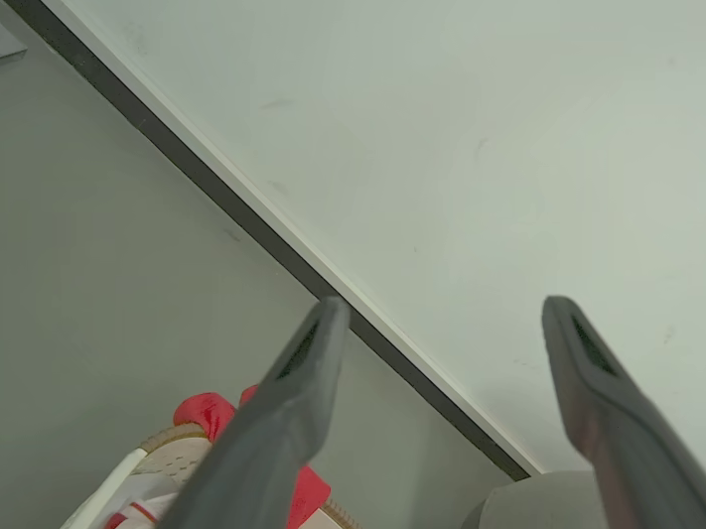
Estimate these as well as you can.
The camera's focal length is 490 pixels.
How much distance separates the camera from the point at (217, 228)?
Options: 1.341 m | 0.759 m
0.759 m
How much distance separates the camera from the point at (65, 8)?
Options: 0.969 m | 0.664 m | 1.415 m
0.664 m
How much distance separates the camera from the point at (428, 306)?
Options: 0.366 m | 0.784 m
0.784 m
